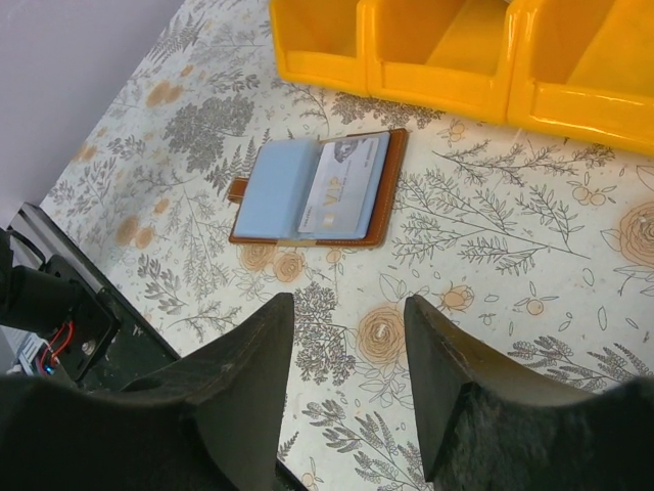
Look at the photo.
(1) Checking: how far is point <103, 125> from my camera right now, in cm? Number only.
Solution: 67.8
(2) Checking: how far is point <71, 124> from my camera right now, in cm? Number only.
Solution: 71.8
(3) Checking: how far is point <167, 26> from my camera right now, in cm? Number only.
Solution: 71.1
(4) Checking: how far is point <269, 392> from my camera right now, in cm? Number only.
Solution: 10.6
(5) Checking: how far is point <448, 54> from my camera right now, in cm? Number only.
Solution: 36.2
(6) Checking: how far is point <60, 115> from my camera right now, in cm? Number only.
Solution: 70.5
